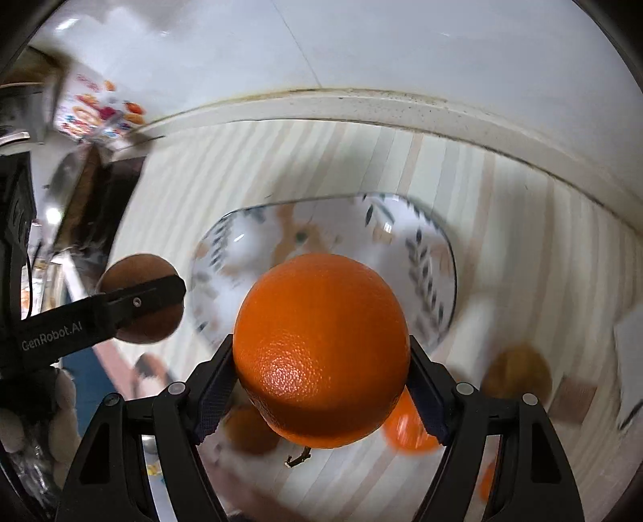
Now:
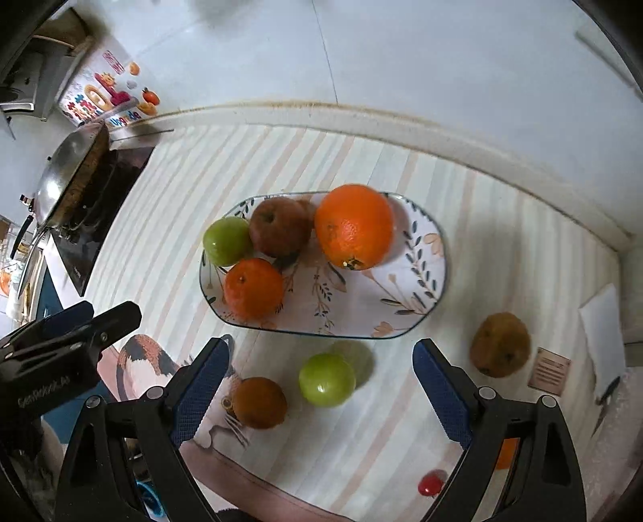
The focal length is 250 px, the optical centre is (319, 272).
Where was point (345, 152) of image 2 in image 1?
[336, 143]
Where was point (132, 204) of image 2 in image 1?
[131, 219]
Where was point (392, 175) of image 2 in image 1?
[392, 167]
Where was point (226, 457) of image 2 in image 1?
[231, 472]
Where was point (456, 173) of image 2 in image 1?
[472, 158]
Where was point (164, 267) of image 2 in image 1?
hidden
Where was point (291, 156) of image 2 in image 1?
[277, 154]
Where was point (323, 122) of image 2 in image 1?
[308, 110]
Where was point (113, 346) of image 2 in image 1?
[126, 359]
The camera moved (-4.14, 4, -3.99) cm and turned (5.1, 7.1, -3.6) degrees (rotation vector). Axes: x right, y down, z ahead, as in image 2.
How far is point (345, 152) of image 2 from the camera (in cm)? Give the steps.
In image 1: (336, 143)
Lens distortion: too large to triangulate
Depth ≈ 32.2 cm
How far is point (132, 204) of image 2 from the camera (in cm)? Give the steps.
In image 1: (131, 219)
Lens distortion: too large to triangulate
Depth ≈ 40.5 cm
